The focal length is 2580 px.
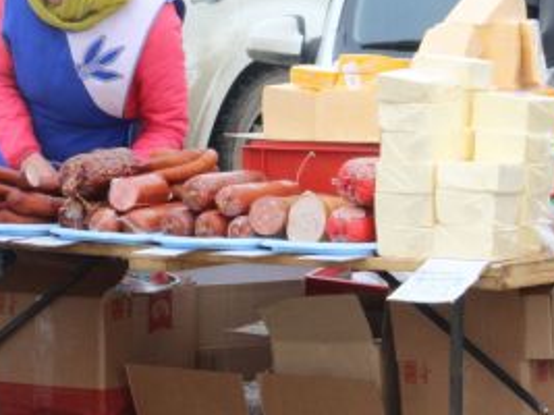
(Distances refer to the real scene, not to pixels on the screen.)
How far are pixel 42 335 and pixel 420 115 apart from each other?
4.72 ft

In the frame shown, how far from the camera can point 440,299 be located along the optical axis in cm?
585

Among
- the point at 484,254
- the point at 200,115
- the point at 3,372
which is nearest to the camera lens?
the point at 484,254

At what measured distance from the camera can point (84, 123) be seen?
7.46 meters

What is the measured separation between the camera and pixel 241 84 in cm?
1367

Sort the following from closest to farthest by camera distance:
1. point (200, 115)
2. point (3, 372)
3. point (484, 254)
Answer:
point (484, 254) → point (3, 372) → point (200, 115)

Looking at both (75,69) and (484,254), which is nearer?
(484,254)

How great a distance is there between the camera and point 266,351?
7442 mm

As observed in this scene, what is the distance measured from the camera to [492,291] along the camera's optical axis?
259 inches

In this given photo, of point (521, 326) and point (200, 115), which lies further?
point (200, 115)

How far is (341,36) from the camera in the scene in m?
9.84

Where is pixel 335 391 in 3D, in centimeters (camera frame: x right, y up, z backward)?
(15, -48, -673)

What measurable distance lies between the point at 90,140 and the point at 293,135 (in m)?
0.84

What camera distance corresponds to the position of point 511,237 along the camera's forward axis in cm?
616

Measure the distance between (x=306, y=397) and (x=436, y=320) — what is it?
439 millimetres

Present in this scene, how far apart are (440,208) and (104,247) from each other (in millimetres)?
897

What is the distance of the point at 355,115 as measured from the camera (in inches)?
266

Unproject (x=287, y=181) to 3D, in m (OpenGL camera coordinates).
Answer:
(0.03, 0.07, -6.68)

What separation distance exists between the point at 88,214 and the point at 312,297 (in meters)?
0.63

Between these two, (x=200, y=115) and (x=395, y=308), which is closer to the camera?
(x=395, y=308)

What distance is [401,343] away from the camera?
671 cm

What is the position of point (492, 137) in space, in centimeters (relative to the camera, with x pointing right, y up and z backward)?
(52, 17, -627)

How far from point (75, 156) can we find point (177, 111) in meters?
0.47
